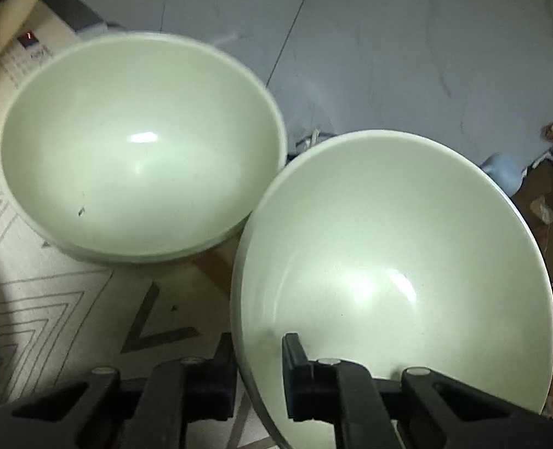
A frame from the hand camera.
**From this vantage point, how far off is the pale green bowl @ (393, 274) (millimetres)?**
211 mm.

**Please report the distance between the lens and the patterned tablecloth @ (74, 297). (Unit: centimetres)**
21.2 cm.

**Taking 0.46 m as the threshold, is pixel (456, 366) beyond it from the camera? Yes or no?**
No.

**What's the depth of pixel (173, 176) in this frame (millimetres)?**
268 mm.

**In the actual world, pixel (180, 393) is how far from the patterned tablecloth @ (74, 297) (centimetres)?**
16.0 cm.

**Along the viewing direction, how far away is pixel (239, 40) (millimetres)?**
759 mm.

